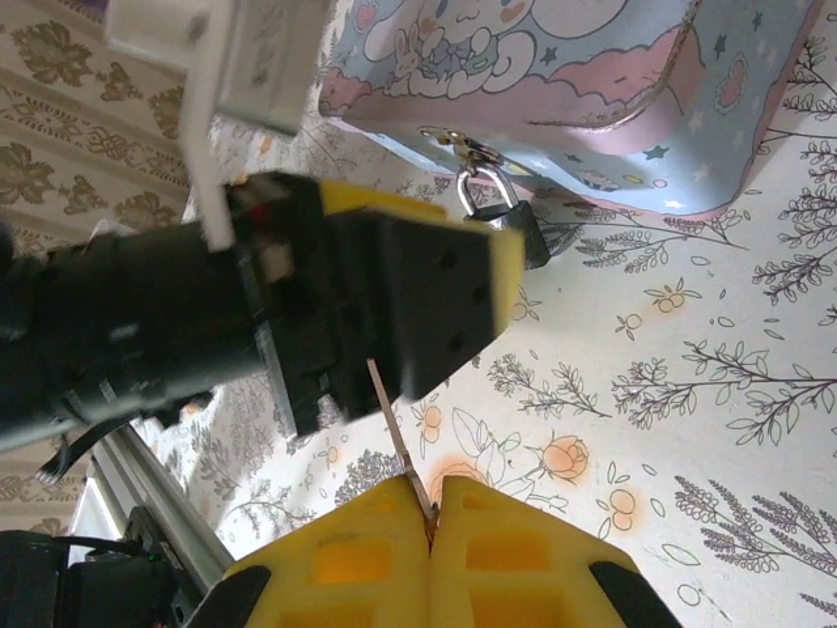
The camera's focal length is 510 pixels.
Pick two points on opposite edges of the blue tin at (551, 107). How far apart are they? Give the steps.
Real span ≈ 18.3 cm
Opposite edges: (318, 107), (774, 107)
Span in the image = 774 - 318 = 456 px
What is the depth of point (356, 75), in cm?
22.6
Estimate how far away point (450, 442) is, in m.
0.237
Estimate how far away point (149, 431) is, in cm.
51.7
